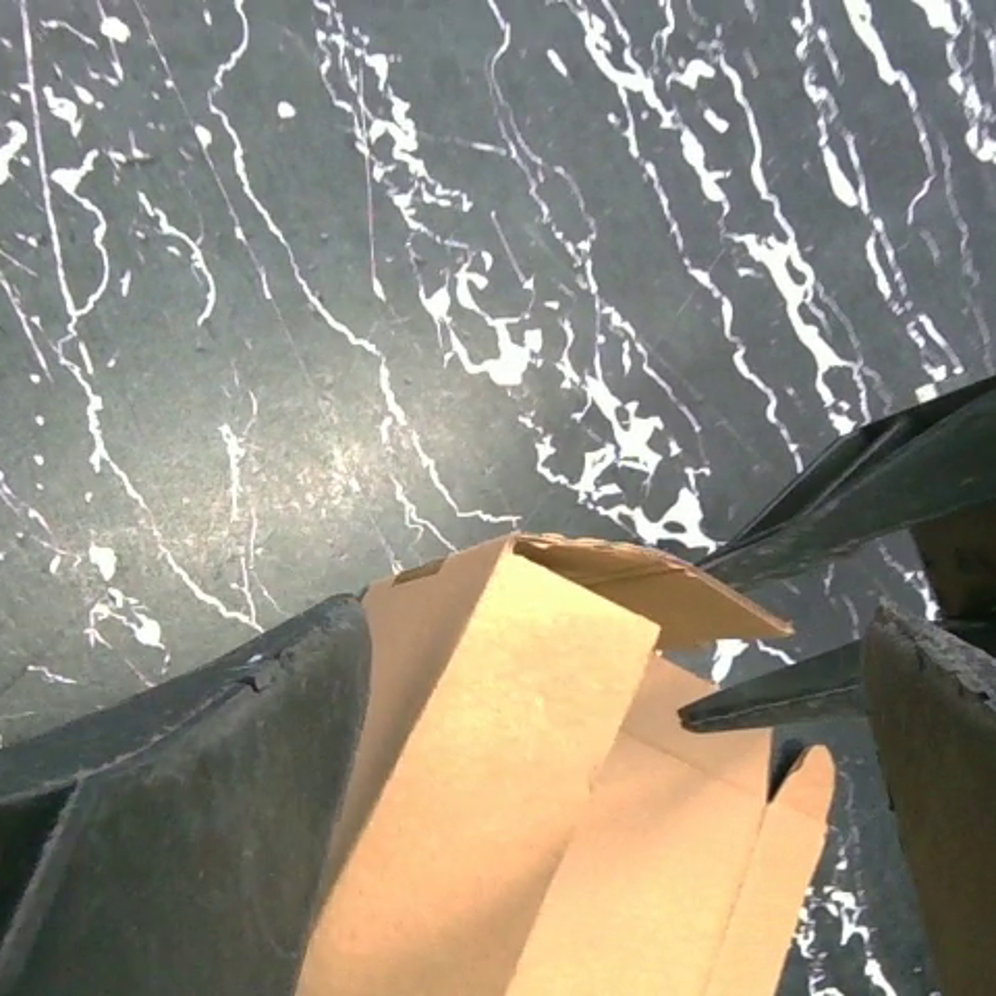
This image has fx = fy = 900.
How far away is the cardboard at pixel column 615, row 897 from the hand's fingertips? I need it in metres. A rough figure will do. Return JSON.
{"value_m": 0.18}
